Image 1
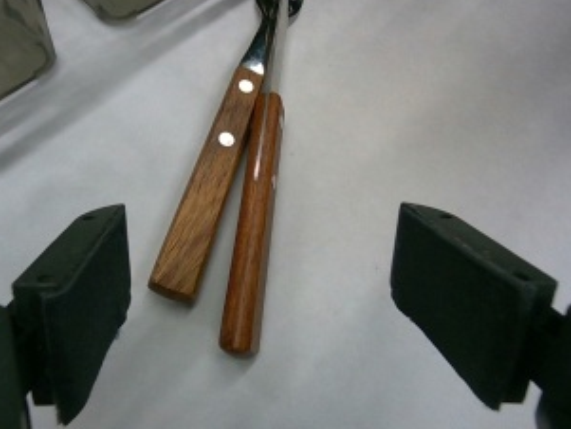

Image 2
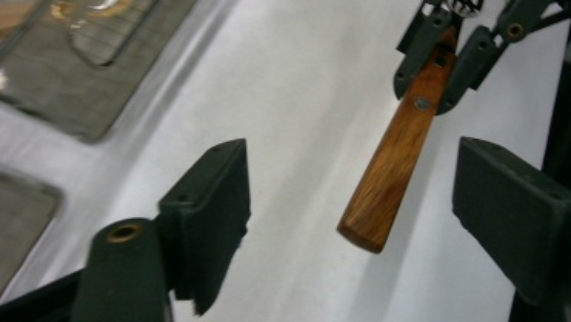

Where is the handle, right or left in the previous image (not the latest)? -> left
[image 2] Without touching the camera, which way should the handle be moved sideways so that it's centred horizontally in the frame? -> left
